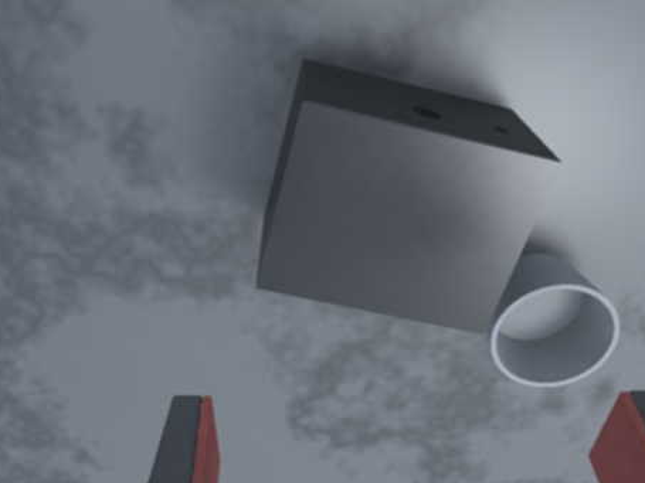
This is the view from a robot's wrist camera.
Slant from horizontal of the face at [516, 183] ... 0 deg
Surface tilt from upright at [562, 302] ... 90 deg
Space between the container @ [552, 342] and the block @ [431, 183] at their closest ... 1.3 cm
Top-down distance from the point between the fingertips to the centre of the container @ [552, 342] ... 7.0 cm
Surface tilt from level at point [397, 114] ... 90 deg
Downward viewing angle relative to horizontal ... 61 deg
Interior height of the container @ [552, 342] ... 2.1 cm
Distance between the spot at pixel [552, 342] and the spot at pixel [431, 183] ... 10.6 cm
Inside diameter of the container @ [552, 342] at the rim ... 3.9 cm
